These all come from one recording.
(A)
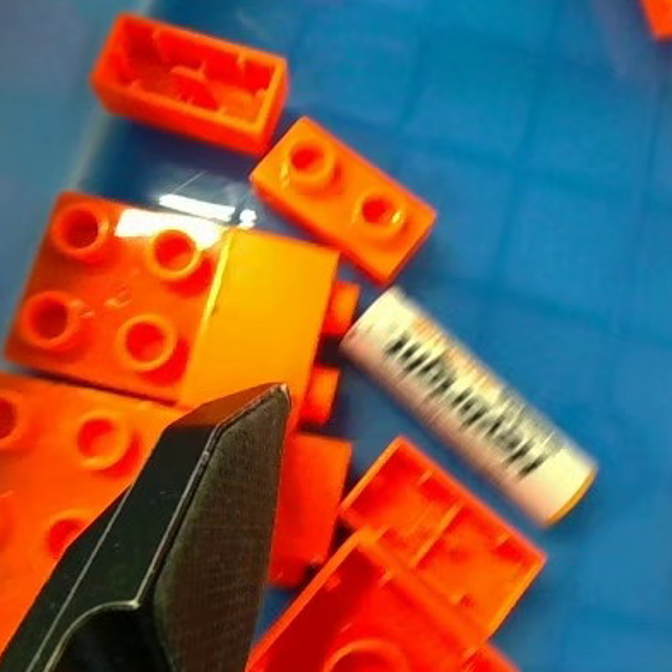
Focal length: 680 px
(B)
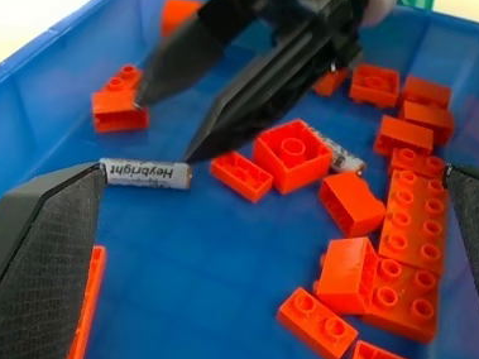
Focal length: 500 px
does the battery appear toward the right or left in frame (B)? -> left
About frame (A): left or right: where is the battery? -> right
